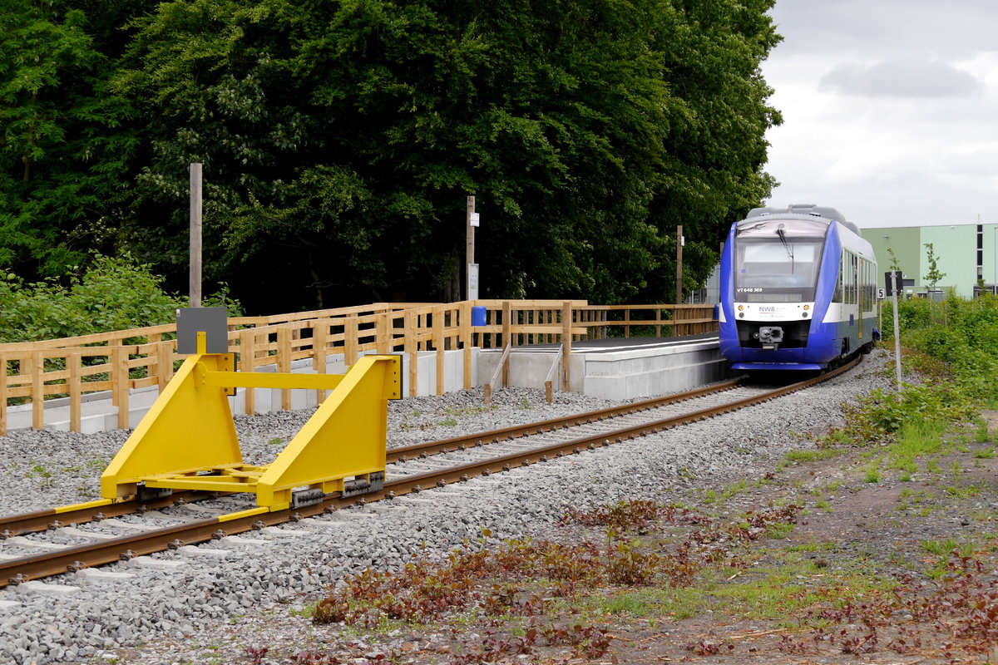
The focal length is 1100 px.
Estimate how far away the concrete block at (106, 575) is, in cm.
681.6
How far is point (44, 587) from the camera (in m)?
6.473
